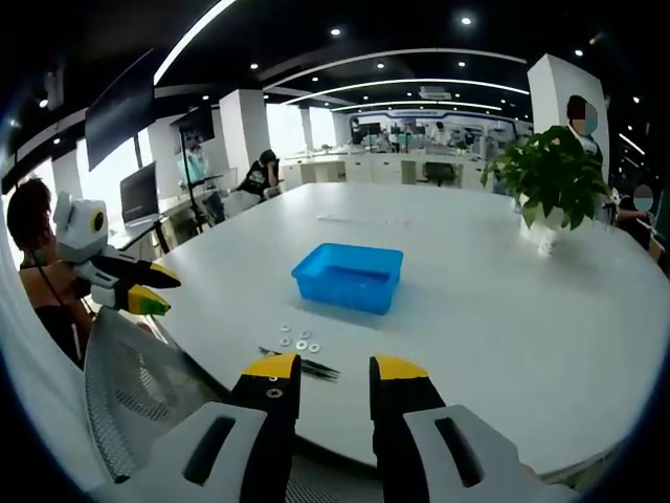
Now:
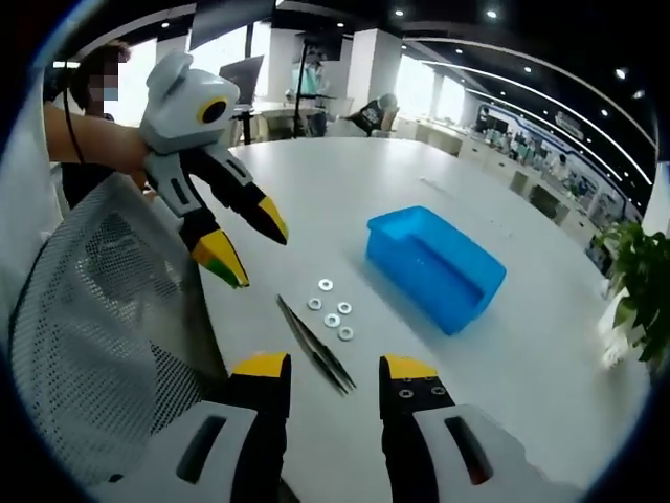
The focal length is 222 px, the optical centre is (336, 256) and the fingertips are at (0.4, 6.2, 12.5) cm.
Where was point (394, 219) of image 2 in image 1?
[309, 262]
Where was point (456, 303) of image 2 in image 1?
[376, 292]
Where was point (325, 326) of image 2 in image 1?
[298, 350]
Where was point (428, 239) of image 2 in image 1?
[339, 263]
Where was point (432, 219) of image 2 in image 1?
[336, 248]
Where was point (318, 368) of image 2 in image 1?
[305, 374]
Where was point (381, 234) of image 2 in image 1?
[304, 276]
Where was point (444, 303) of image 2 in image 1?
[367, 297]
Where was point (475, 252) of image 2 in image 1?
[375, 253]
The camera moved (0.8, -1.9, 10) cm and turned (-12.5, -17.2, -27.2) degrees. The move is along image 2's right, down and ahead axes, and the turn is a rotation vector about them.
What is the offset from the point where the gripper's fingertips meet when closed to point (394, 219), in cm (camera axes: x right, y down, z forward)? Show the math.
In image 1: (309, 262)
Lens distortion: small
Without the rotation = (309, 262) rotated by (12.5, 17.2, 27.2) degrees = (386, 217)
Disparity in x = 386 − 394 = -8 px, too small to triangulate
Depth ≈ 28.9 cm
Right of the camera ≈ 7.8 cm
Down from the camera ≈ -5.0 cm
Offset = (right, down, depth) − fingertips = (7.8, -5.0, 28.9) − (0.4, 6.2, 12.5) = (7.4, -11.2, 16.4) cm
Would the fingertips close on that exact spot? no
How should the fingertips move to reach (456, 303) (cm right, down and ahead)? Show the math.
In image 1: (376, 292)
Lens distortion: too large to triangulate
Depth ≈ 19.2 cm
Right of the camera ≈ 11.9 cm
Down from the camera ≈ 4.6 cm
Offset = (right, down, depth) − fingertips = (11.9, 4.6, 19.2) − (0.4, 6.2, 12.5) = (11.5, -1.6, 6.7) cm
Would the fingertips close on that exact spot? no
